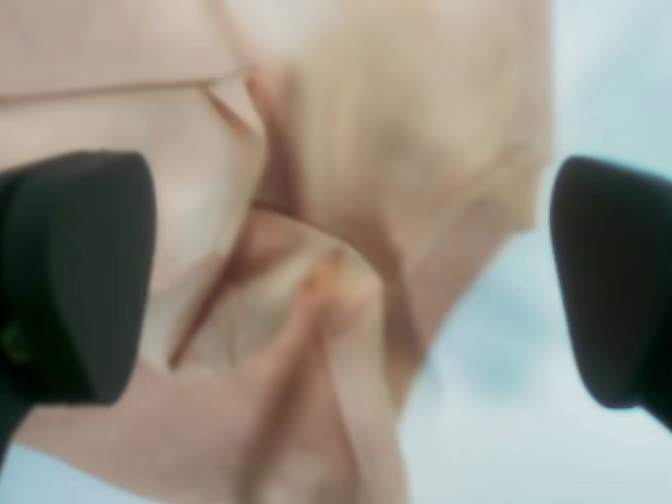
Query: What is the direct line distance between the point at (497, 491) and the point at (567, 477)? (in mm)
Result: 25 millimetres
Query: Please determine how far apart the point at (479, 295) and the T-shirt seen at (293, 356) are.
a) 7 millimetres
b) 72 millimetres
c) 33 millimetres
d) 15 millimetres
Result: b)
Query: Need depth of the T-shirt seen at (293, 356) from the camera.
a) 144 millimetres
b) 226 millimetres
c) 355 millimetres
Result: b)
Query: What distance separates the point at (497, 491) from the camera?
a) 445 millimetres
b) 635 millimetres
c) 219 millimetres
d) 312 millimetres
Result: c)
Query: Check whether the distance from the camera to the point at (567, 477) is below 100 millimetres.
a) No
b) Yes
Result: a)
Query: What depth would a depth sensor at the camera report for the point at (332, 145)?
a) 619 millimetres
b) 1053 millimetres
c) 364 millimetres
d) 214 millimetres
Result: d)
